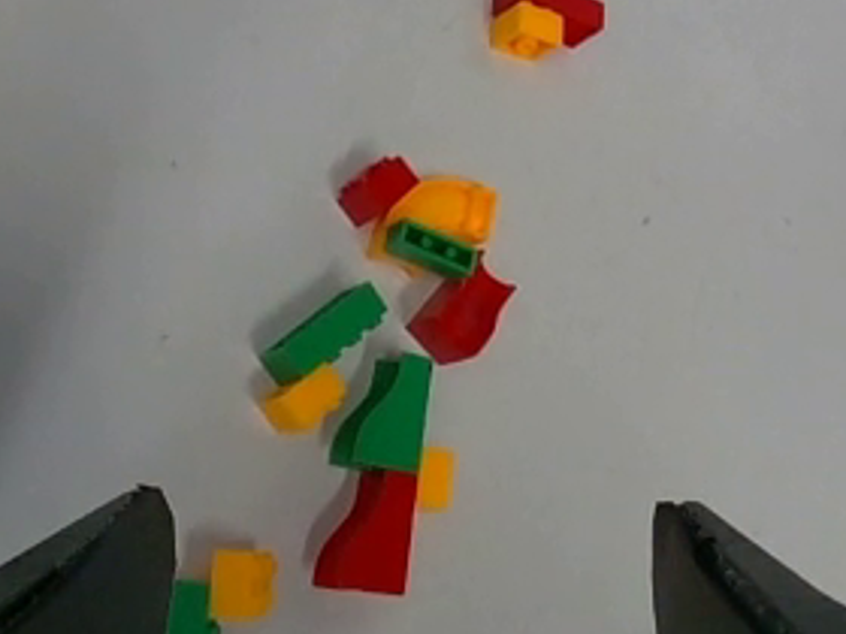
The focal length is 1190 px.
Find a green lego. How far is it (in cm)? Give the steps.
Position in the image: (355, 312)
Endpoints: (272, 377), (379, 293)
Apparent size = sqrt((379 - 272)^2 + (377 - 293)^2) = 136 px
Physical size: about 3.6 cm
Distance from the camera = focal length * physical size / apparent size = 1190 * 3.6 / 136 = 31.5 cm
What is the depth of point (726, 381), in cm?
39.8
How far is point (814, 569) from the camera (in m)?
0.409
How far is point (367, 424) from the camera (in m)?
0.306
